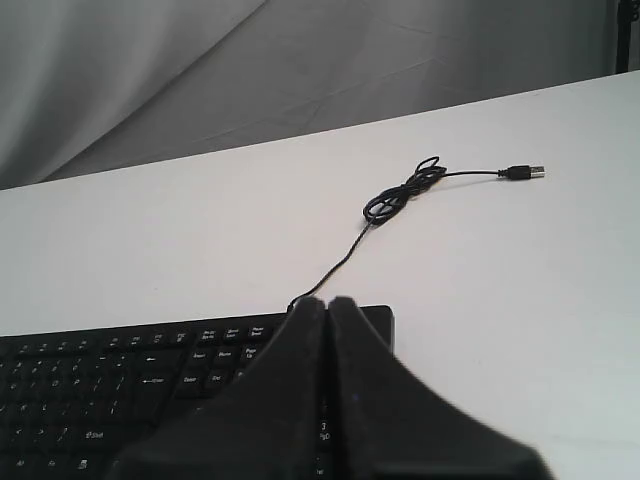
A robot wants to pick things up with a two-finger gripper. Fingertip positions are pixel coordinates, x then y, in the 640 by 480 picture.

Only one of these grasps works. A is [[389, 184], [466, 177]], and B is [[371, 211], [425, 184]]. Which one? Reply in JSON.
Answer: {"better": "A", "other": "too_narrow"}

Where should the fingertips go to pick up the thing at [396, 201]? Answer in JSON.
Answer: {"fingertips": [[374, 191], [426, 205]]}

